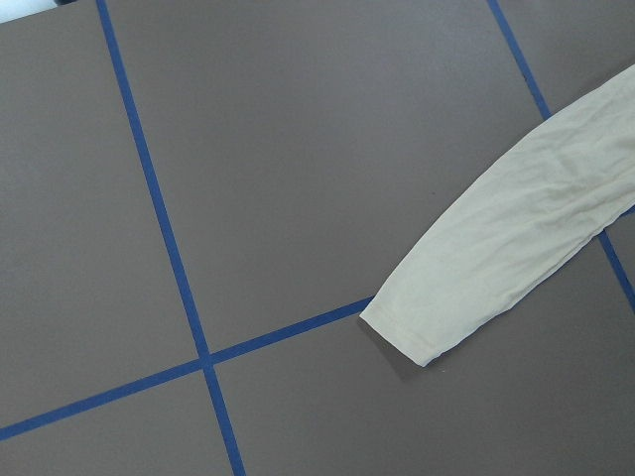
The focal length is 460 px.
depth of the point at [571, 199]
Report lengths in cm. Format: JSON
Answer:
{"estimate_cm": 45.3}
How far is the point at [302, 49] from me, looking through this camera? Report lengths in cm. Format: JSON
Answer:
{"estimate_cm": 47.9}
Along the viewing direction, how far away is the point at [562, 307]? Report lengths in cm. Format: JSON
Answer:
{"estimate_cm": 43.6}
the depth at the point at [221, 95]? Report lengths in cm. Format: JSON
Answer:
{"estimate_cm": 46.5}
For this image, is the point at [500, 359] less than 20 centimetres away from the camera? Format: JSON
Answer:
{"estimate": false}
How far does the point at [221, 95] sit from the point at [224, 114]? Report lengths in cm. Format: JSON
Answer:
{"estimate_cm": 2.1}
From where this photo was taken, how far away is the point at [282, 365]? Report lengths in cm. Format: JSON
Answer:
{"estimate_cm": 41.7}
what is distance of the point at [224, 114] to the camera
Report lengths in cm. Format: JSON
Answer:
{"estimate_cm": 46.1}
